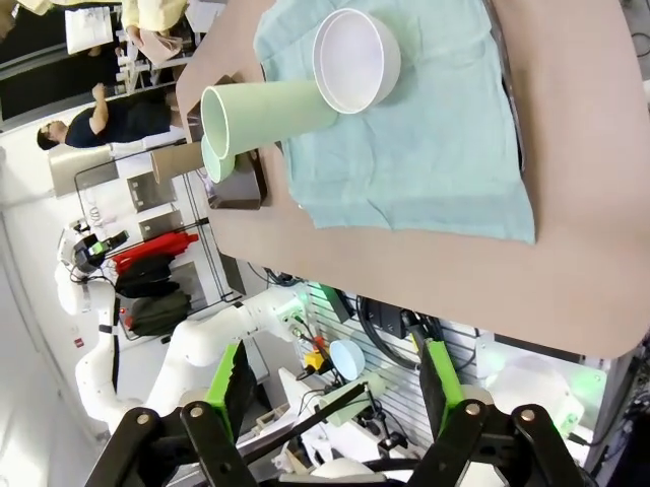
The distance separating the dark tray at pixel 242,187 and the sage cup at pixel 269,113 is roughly 459 millimetres.
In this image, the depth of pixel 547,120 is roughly 257 millimetres.
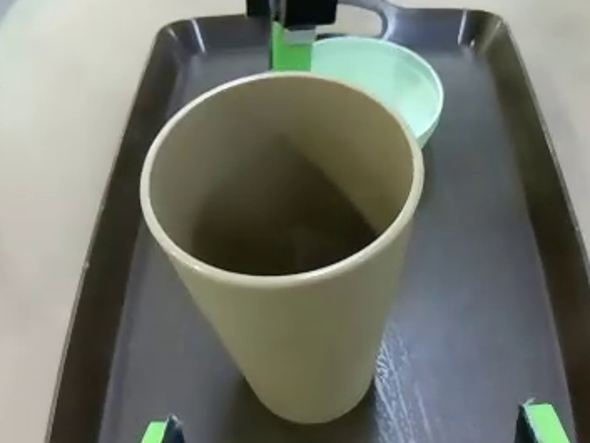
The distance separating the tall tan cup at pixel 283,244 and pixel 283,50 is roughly 112 millimetres.
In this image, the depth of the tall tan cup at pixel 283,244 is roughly 282 millimetres.
